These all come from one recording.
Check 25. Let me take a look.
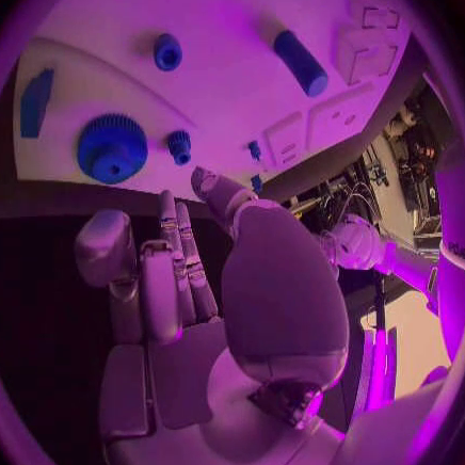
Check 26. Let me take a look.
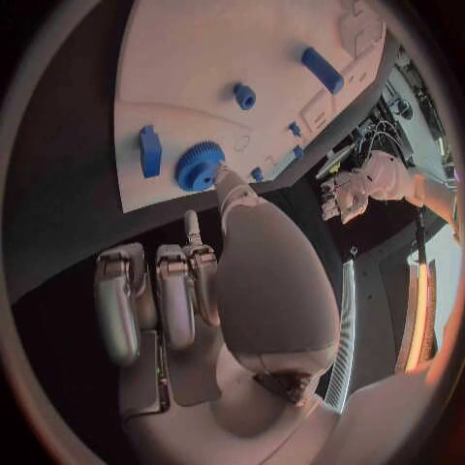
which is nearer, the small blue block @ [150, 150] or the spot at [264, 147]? The small blue block @ [150, 150]
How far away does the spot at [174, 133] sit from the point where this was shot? 94 mm
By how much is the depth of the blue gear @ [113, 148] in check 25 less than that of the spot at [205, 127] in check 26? 32 mm
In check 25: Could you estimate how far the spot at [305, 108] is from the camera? 143 mm
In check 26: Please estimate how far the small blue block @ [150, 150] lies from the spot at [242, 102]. 68 mm
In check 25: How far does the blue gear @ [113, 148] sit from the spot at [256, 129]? 150 mm
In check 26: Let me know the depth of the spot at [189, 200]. 224 mm
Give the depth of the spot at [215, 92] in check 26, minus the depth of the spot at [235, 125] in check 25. -69 mm
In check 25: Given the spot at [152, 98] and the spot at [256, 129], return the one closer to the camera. The spot at [152, 98]
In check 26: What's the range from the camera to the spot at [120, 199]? 115 mm
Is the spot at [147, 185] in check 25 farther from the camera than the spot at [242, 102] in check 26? Yes
